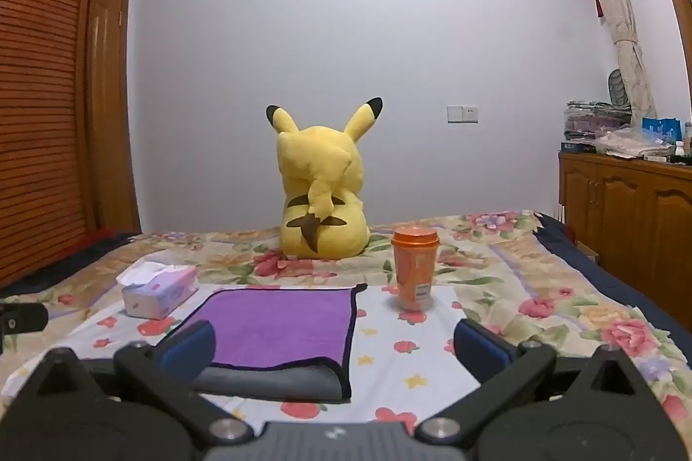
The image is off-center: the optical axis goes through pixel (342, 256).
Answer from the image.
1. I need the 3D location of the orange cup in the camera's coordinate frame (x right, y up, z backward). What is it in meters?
(0.123, -0.010, -0.574)
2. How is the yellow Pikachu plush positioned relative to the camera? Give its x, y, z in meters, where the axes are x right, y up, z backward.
(-0.044, 0.186, -0.884)
